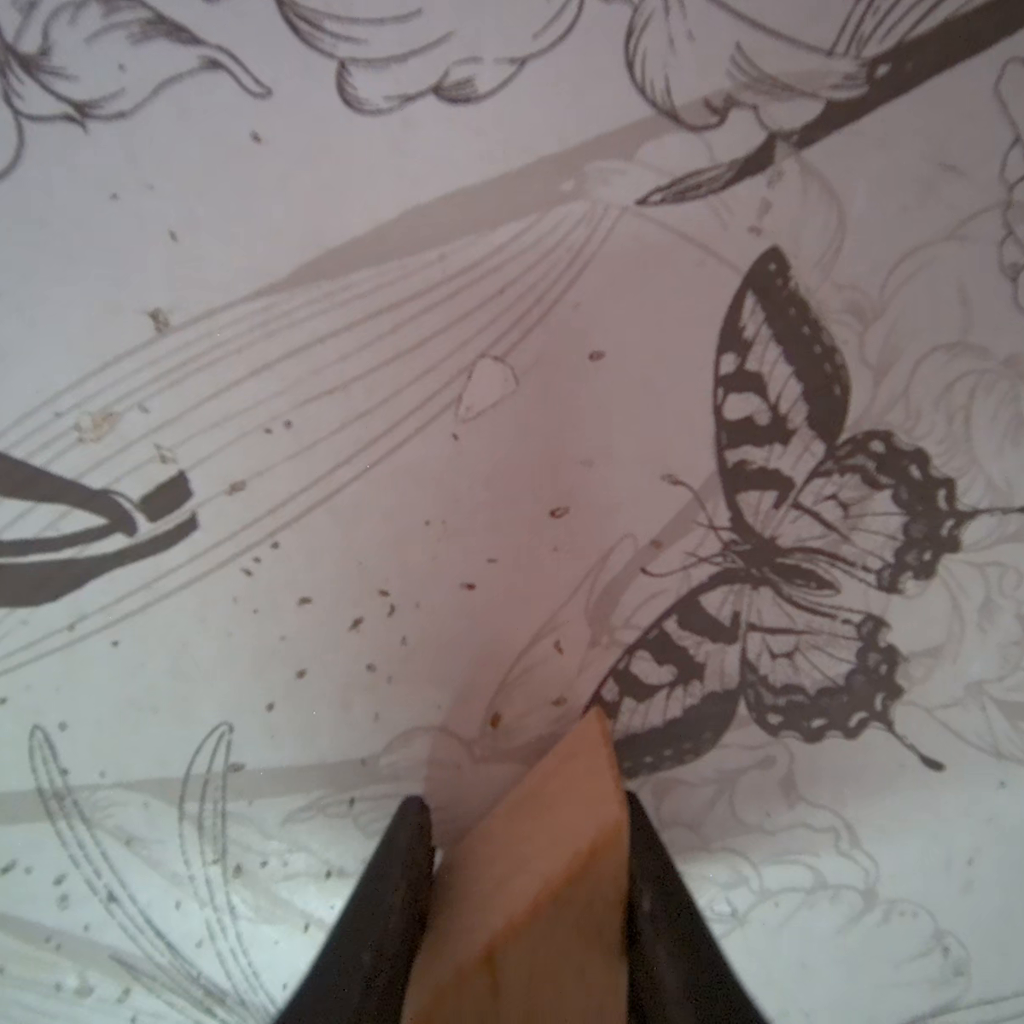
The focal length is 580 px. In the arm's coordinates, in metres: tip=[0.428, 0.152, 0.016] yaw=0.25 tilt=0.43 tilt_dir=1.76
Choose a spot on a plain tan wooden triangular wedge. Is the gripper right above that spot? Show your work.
Plain tan wooden triangular wedge: at (536, 886)
Going straight down, the gripper lands at: (518, 830)
Error right in the image ~ 0.001 m
Error up in the image ~ 0.005 m, ignoring height (the point only appears below the landing spot because of the viewpoint)
Image right, in the arm's axes = (cos(yaw), sin(yaw)) = (cos(0.25), sin(0.25)) = (0.969, 0.247)
Image up, in the arm's axes = (-sin(yaw), cos(yaw)) = (-0.247, 0.969)
Move = error right * image right + error up * image up = 0.001 * (0.969, 0.247) + 0.005 * (-0.247, 0.969) = (0.000, 0.005) m
Target = tip + move = (0.428, 0.152) + (0.000, 0.005) = (0.428, 0.157) m
Length of the move = sqrt(0.000**2 + 0.005**2) = 0.005 m
Lined up (within 0.02 m)? 0.005 < 0.02, so yes
